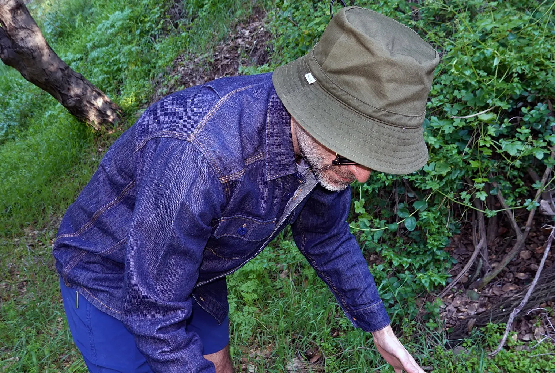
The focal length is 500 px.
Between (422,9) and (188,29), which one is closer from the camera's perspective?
(422,9)

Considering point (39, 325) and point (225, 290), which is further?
point (39, 325)

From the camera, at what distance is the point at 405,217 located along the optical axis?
3.26 m

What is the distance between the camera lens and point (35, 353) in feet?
12.5

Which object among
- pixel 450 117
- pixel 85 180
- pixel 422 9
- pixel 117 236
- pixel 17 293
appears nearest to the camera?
pixel 117 236

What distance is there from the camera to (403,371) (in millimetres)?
2574

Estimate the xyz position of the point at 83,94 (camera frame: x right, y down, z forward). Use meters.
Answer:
(-2.35, -1.12, 6.17)

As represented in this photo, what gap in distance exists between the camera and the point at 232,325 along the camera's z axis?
11.9 feet

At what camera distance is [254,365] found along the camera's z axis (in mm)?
3376

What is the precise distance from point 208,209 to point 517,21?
2422 millimetres

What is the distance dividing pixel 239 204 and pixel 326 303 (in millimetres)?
1934

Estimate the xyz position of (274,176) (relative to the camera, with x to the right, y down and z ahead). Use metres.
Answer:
(-0.01, -0.04, 1.75)

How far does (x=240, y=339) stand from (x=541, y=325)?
1.95m

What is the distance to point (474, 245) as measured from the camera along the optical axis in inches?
134

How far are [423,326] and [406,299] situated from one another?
0.65ft

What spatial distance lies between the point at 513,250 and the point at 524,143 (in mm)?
699

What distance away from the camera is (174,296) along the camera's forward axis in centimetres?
157

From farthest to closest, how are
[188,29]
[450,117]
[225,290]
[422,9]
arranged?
1. [188,29]
2. [422,9]
3. [450,117]
4. [225,290]

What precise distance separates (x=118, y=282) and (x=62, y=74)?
189 inches

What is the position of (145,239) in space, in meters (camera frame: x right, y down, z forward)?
(-0.39, 0.16, 1.50)

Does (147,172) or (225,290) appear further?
(225,290)

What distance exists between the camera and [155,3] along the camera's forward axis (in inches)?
307

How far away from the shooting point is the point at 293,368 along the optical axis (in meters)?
3.30
